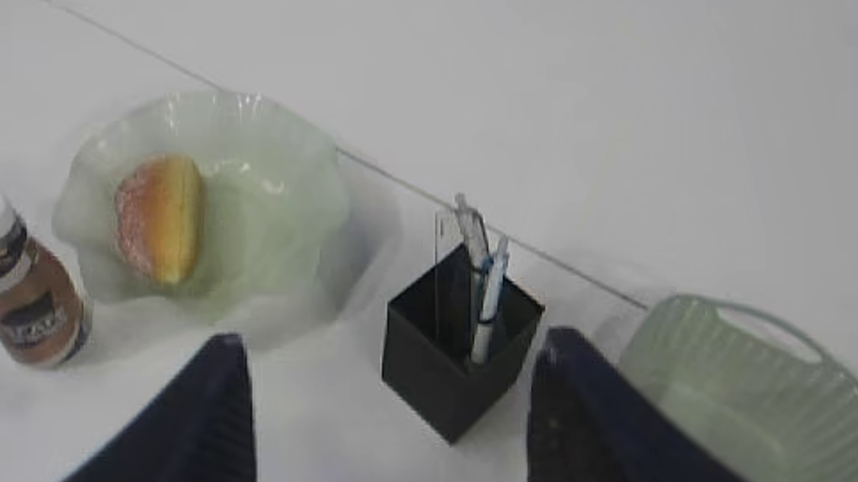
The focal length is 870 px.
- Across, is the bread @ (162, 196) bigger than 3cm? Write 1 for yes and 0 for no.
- 1
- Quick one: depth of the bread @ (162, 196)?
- 25.8in
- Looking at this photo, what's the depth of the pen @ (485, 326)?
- 22.5in
